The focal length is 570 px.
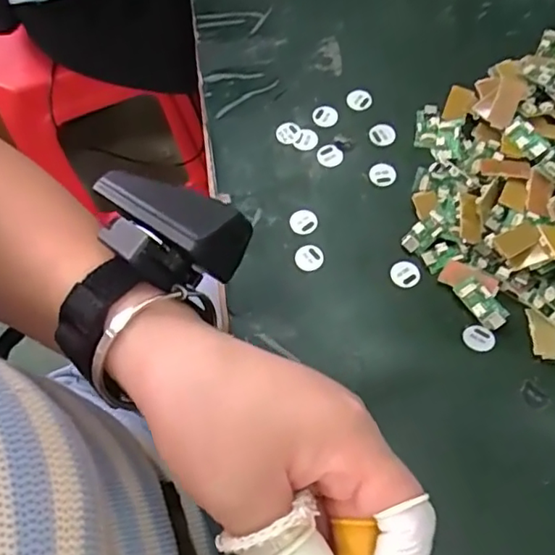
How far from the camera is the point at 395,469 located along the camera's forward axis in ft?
0.650

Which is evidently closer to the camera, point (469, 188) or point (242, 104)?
point (469, 188)

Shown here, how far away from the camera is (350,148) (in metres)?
0.390

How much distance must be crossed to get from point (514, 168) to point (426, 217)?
0.227 ft

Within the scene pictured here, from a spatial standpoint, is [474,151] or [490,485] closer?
[490,485]

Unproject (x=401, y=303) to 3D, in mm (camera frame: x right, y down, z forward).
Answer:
(73, 15, 339)

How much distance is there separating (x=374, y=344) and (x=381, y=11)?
0.269m

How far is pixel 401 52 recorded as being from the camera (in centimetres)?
42.6

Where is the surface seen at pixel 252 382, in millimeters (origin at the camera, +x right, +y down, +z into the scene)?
(-9, 39, 211)

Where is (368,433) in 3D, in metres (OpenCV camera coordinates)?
(0.032, 0.055, 0.201)

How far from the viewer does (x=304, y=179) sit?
1.224ft

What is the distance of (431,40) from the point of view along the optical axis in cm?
42.9

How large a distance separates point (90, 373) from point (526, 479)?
8.77 inches

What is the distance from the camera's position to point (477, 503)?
295 mm

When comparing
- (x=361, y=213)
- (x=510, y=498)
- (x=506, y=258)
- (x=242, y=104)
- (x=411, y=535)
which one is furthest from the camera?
(x=242, y=104)

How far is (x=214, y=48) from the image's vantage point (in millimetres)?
428

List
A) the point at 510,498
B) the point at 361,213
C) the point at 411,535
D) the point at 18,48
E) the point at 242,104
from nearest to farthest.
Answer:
the point at 411,535 → the point at 510,498 → the point at 361,213 → the point at 242,104 → the point at 18,48

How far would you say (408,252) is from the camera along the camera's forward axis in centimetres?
35.1

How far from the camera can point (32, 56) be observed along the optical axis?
2.661 feet

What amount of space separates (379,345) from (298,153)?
0.144 metres

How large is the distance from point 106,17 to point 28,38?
0.112 m

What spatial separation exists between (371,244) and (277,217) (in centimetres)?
6.1

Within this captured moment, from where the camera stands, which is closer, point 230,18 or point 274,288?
point 274,288
